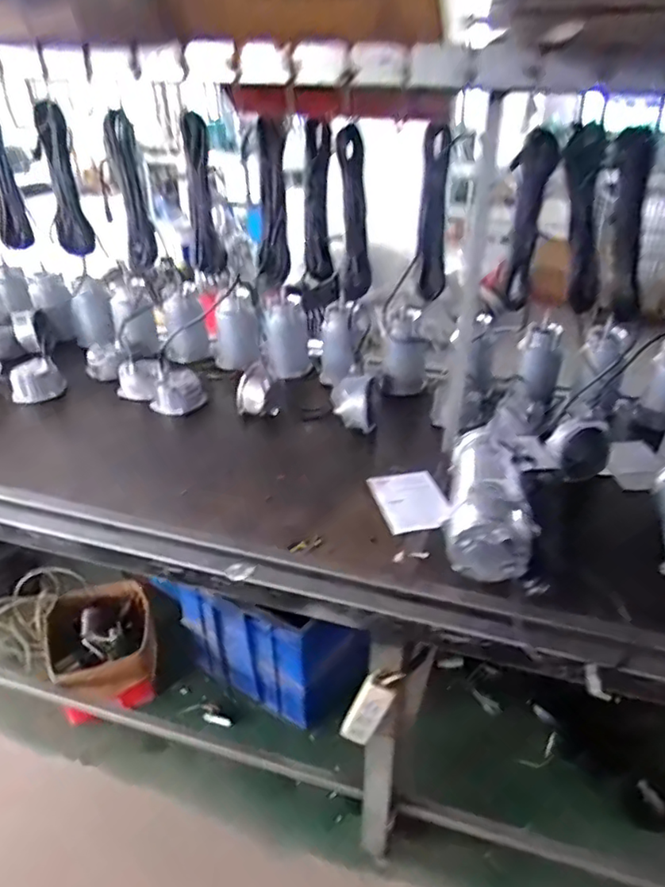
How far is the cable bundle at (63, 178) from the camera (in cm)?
157.7
